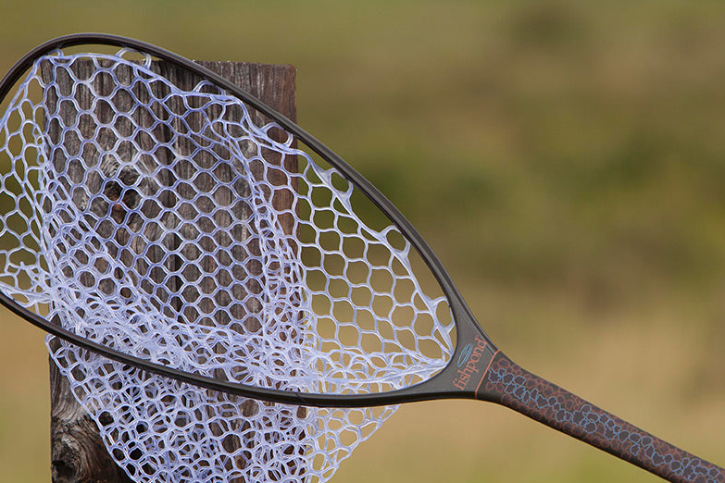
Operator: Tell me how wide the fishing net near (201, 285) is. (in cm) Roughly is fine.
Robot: 31 cm
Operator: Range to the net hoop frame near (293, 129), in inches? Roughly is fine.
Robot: 39 in
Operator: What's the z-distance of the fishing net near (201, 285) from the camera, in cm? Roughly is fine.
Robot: 106 cm
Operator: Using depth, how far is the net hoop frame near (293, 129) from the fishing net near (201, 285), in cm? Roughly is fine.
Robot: 17 cm
